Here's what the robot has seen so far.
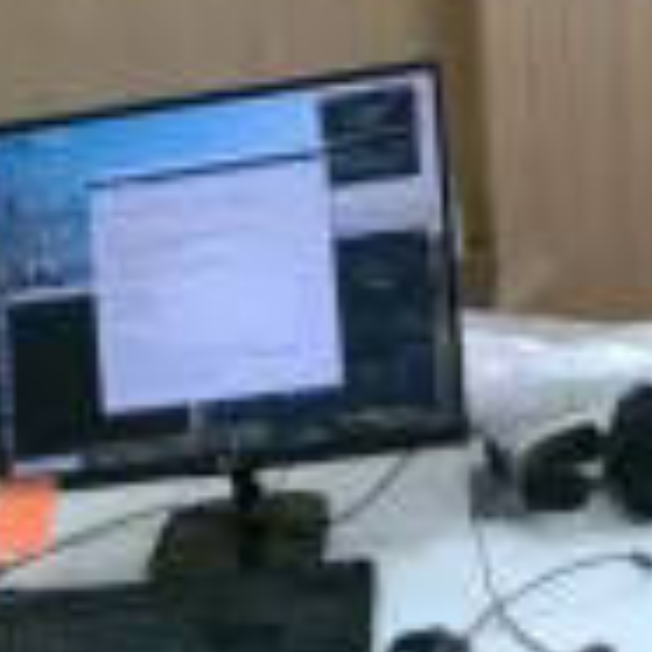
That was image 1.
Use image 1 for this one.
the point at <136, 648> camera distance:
0.94 metres
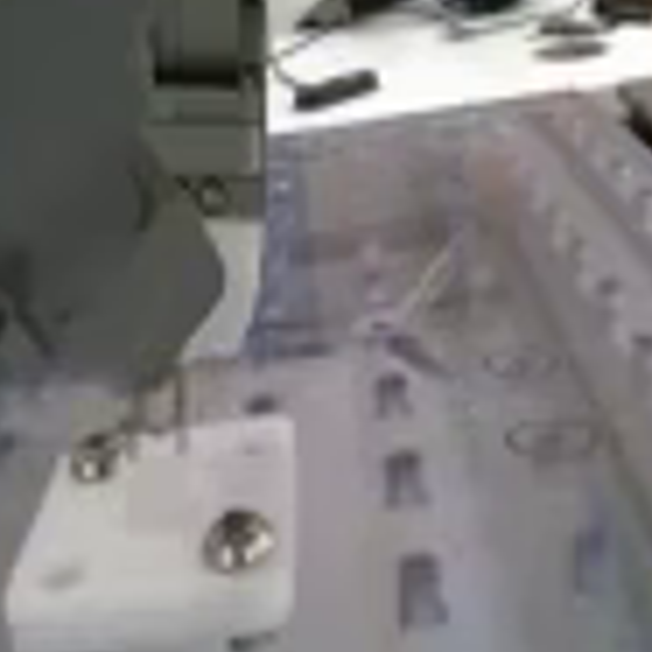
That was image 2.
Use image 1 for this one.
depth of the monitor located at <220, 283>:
1.09 metres
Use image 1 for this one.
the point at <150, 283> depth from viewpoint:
1.09 metres
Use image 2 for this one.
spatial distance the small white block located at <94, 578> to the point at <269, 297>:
0.10 metres
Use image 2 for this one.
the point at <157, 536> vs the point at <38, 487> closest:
the point at <157, 536>
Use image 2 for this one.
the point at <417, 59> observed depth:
0.78 metres
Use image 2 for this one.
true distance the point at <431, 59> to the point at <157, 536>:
0.67 metres
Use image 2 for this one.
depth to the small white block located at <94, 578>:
0.14 metres
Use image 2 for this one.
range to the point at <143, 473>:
0.16 metres
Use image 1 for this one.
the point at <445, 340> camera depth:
1.06 metres
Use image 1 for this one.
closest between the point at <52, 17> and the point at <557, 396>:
the point at <557, 396>
